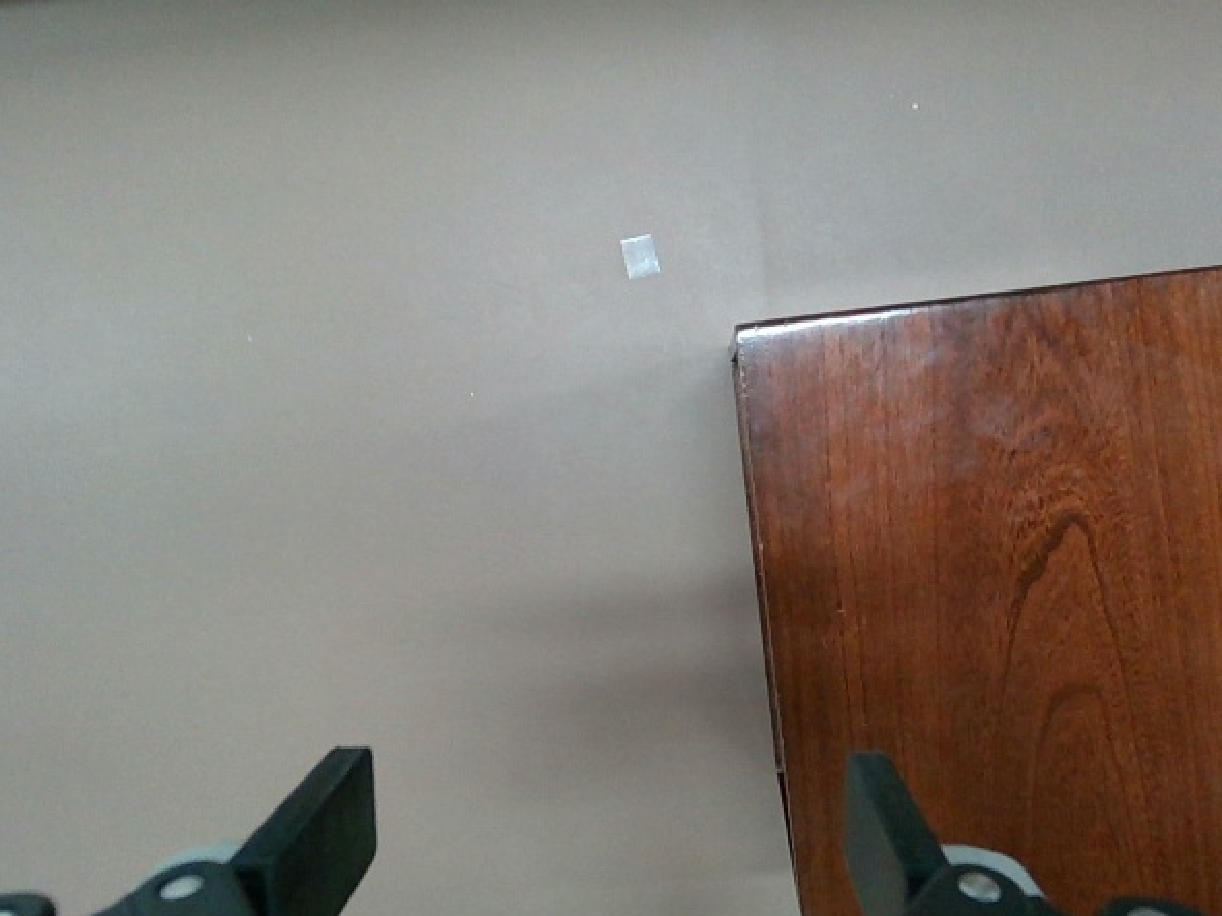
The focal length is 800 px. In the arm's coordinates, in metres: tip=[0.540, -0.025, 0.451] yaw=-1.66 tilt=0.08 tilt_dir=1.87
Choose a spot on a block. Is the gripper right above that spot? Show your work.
Block: at (1012, 495)
Where the gripper would land: (691, 480)
Gap right in the picture ≈ 0.167 m
Gap up in the picture ≈ 0.018 m
Picture right, in the arm's axes = (cos(yaw), sin(yaw)) = (cos(-1.66), sin(-1.66)) = (-0.089, -0.996)
Picture up, in the arm's axes = (-sin(yaw), cos(yaw)) = (0.996, -0.089)
Move = gap right × picture right + gap up × picture up = 0.167 × (-0.089, -0.996) + 0.018 × (0.996, -0.089) = (0.003, -0.168) m
Target = tip + move = (0.540, -0.025) + (0.003, -0.168) = (0.543, -0.193) m
Length of the move = √(0.003² + (-0.168)²) = 0.168 m
Lined up (within 0.02 m)? 0.168 ≥ 0.02, so no
